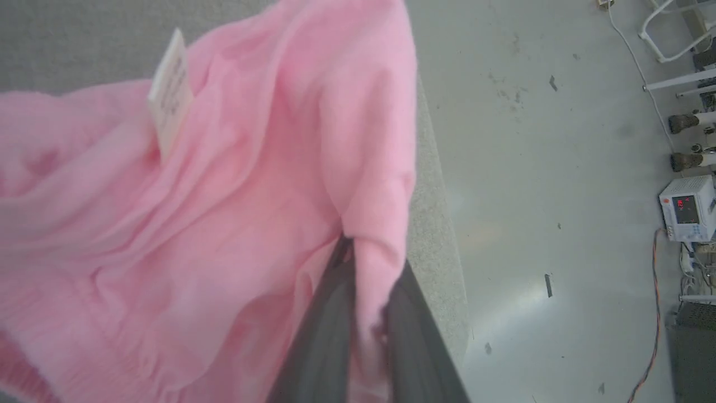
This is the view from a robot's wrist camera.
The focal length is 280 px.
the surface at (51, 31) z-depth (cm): 11
